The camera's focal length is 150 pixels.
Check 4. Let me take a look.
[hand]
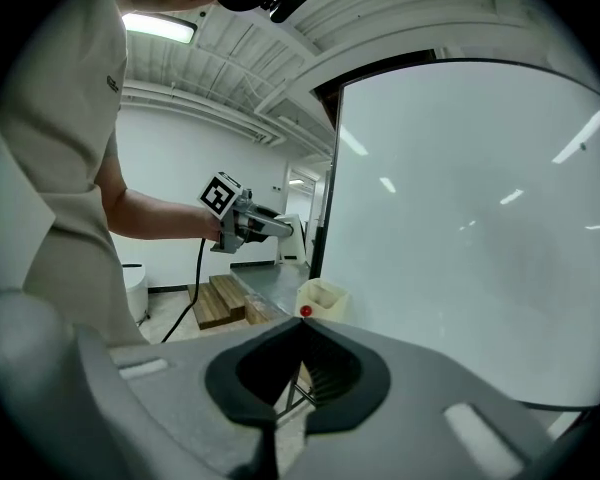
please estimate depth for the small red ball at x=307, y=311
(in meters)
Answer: 0.36m
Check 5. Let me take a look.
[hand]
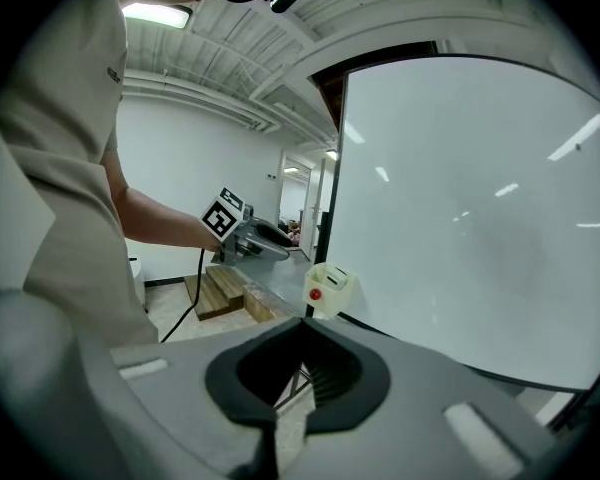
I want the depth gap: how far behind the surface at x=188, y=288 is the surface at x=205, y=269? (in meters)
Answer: 0.49m
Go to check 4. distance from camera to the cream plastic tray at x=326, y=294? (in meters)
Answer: 0.40m
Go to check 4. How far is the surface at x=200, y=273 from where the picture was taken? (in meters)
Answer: 2.07m
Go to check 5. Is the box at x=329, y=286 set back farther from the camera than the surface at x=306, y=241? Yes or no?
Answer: No
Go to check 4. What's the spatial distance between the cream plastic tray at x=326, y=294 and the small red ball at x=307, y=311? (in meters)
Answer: 0.07m
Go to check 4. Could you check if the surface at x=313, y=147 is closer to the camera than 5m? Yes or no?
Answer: Yes
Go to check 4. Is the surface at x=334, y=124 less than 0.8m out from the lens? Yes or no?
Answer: No
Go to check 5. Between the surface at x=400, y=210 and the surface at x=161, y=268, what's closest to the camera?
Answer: The surface at x=400, y=210
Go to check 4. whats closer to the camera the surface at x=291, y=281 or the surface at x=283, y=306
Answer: The surface at x=283, y=306
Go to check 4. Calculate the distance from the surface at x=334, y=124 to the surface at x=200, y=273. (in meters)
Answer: 2.82m
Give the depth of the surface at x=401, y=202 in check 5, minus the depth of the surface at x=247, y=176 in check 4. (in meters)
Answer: -2.05m
